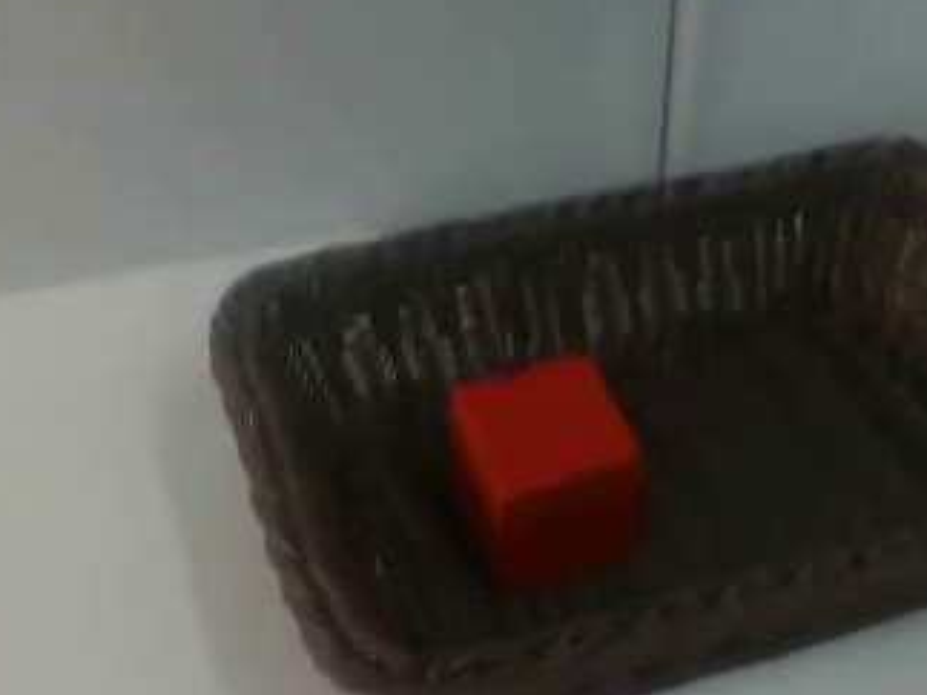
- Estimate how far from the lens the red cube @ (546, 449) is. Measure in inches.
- 22.0 in from the camera.
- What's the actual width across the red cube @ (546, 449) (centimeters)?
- 6.0 cm
